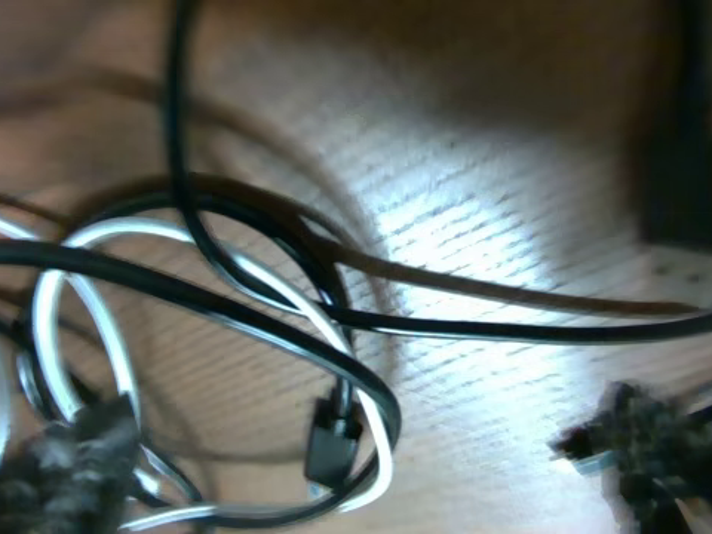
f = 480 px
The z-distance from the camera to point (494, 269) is 0.108 m.
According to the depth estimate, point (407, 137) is 0.094 m from the camera.
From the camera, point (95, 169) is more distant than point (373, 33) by 0.021 m.
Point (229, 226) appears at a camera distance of 0.109 m.
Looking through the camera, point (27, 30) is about 0.090 m away.
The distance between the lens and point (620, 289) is 0.108 m.
